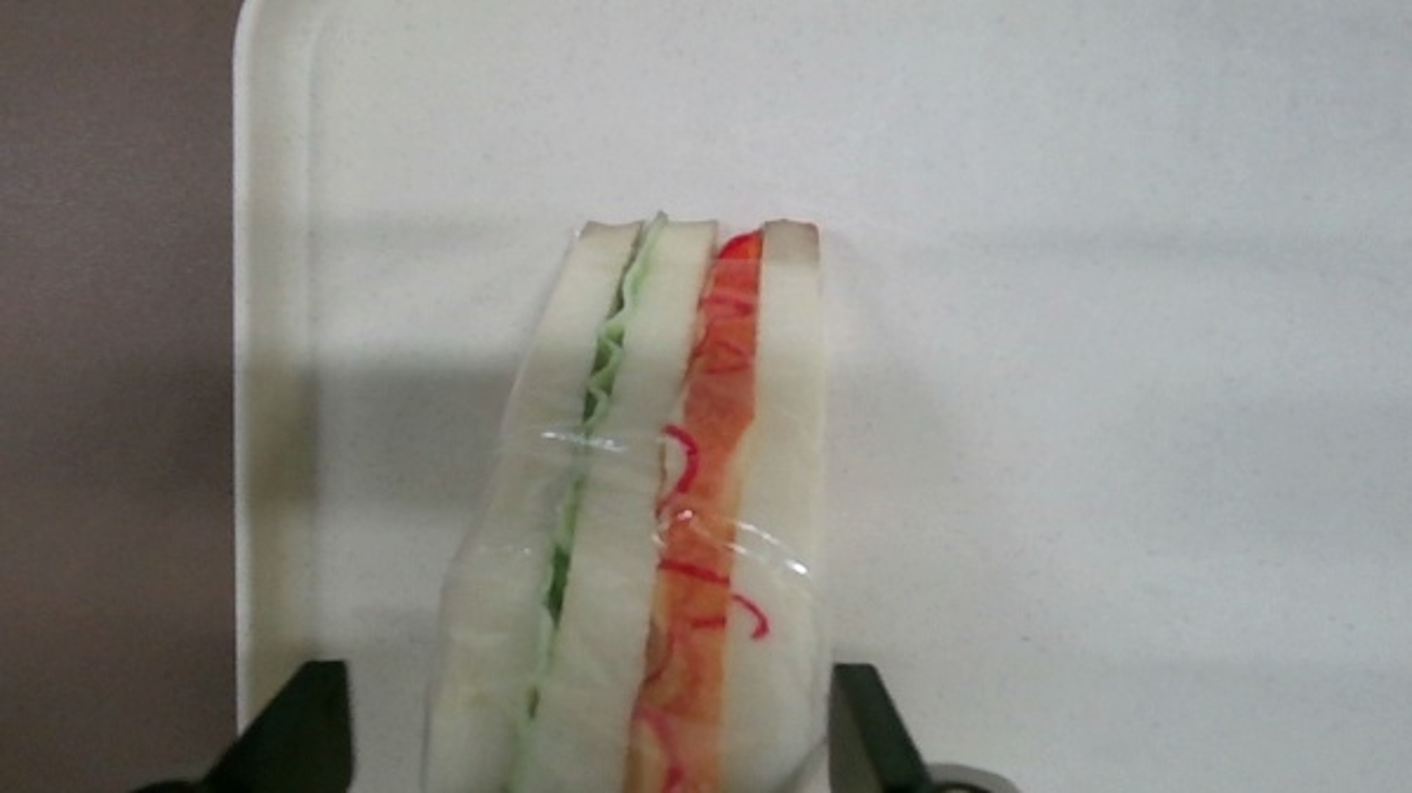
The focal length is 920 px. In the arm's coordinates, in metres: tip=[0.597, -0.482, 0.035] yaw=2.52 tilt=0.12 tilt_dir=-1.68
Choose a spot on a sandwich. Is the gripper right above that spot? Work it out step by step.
Sandwich: at (660, 591)
Where the gripper would land: (597, 683)
Gap right in the picture ≈ 0.014 m
Gap up in the picture ≈ 0.026 m
Picture right, in the arm's axes = (cos(yaw), sin(yaw)) = (cos(2.52), sin(2.52)) = (-0.813, 0.582)
Picture up, in the arm's axes = (-sin(yaw), cos(yaw)) = (-0.582, -0.813)
Move = gap right × picture right + gap up × picture up = 0.014 × (-0.813, 0.582) + 0.026 × (-0.582, -0.813) = (-0.027, -0.013) m
New position = tip + move = (0.597, -0.482) + (-0.027, -0.013) = (0.570, -0.495) m
Length of the move = √((-0.027)² + (-0.013)²) = 0.030 m
Lined up (within 0.02 m)? 0.030 ≥ 0.02, so no
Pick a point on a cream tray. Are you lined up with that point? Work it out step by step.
Cream tray: at (1083, 168)
Where the gripper would land: (597, 683)
Gap right in the picture ≈ 0.095 m
Gap up in the picture ≈ 0.095 m
Picture right, in the arm's axes = (cos(yaw), sin(yaw)) = (cos(2.52), sin(2.52)) = (-0.813, 0.582)
Picture up, in the arm's axes = (-sin(yaw), cos(yaw)) = (-0.582, -0.813)
Move = gap right × picture right + gap up × picture up = 0.095 × (-0.813, 0.582) + 0.095 × (-0.582, -0.813) = (-0.133, -0.022) m
New position = tip + move = (0.597, -0.482) + (-0.133, -0.022) = (0.464, -0.504) m
Length of the move = √((-0.133)² + (-0.022)²) = 0.135 m
Lined up (within 0.02 m)? 0.135 ≥ 0.02, so no
